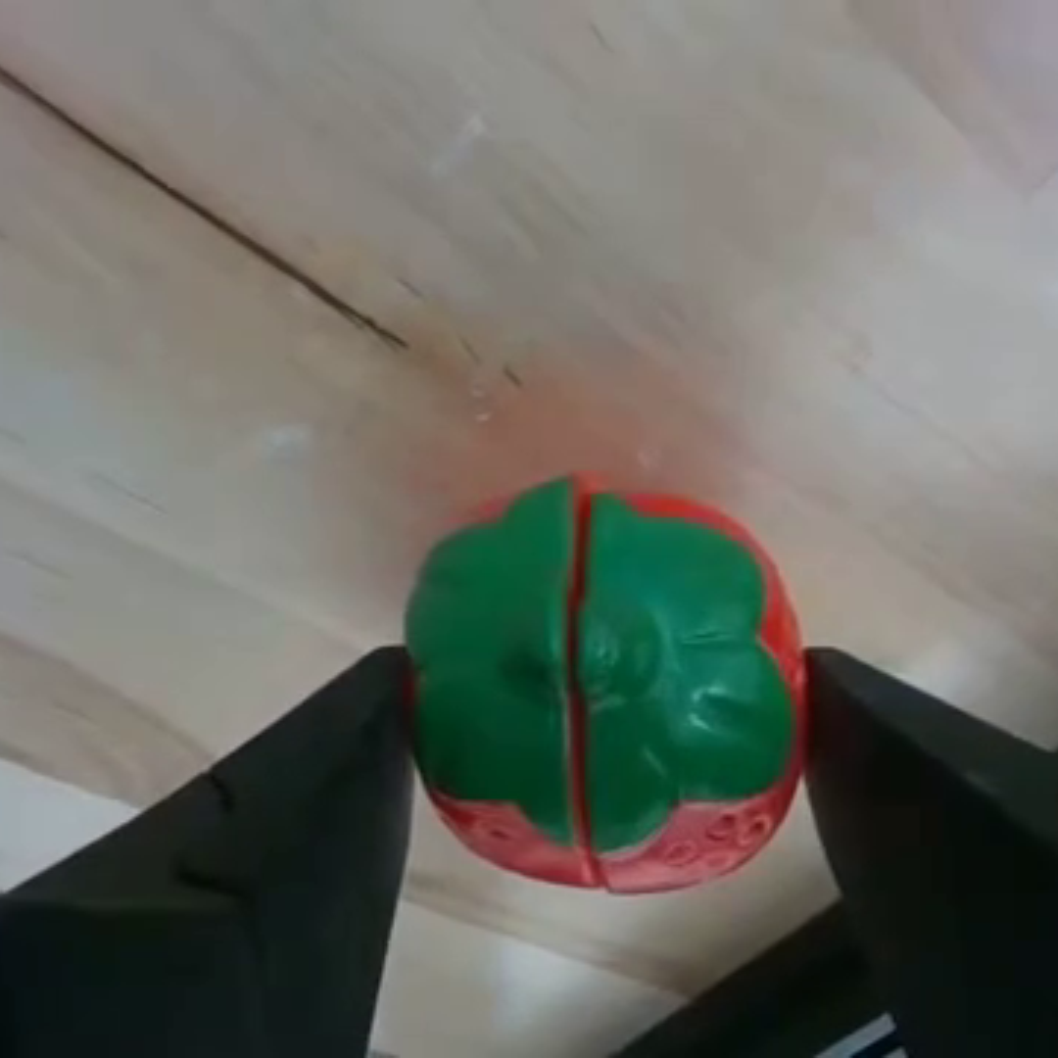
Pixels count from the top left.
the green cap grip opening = 3.5 centimetres
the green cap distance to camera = 9.0 centimetres
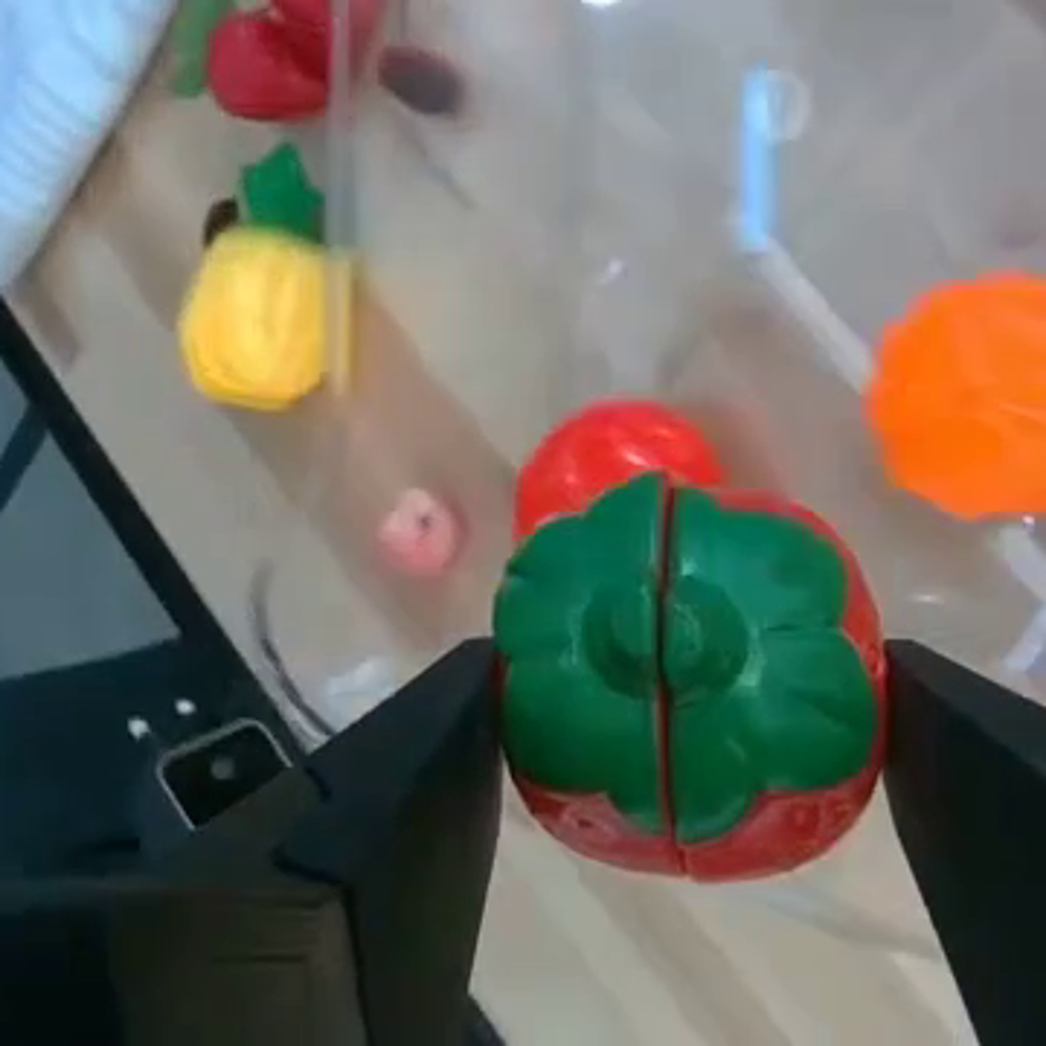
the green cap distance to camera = 9.1 centimetres
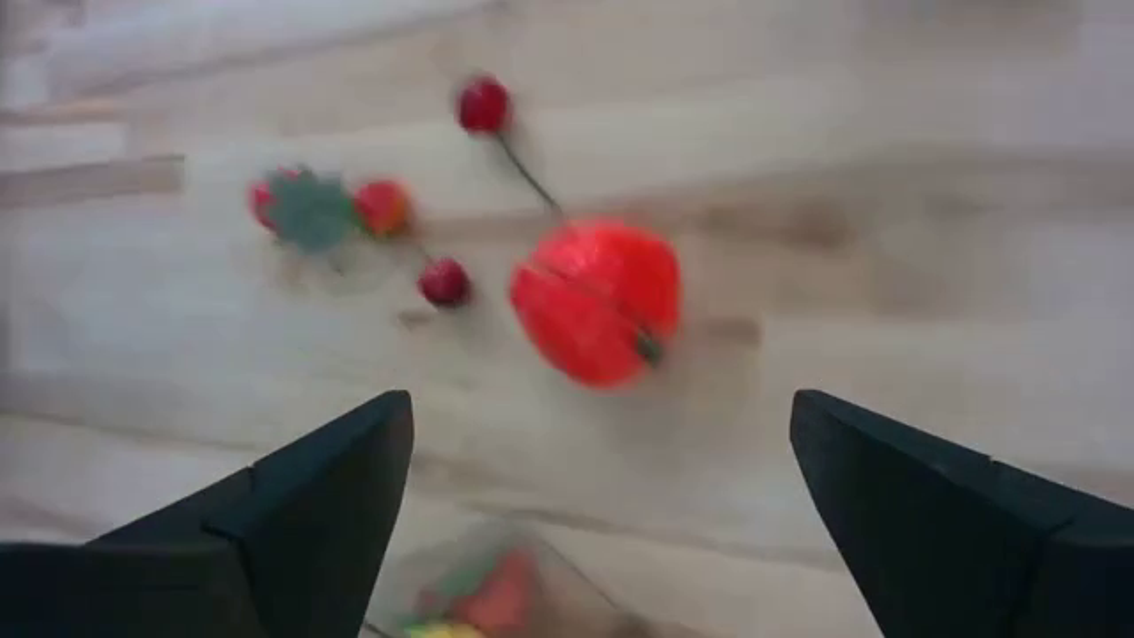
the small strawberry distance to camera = 26.3 centimetres
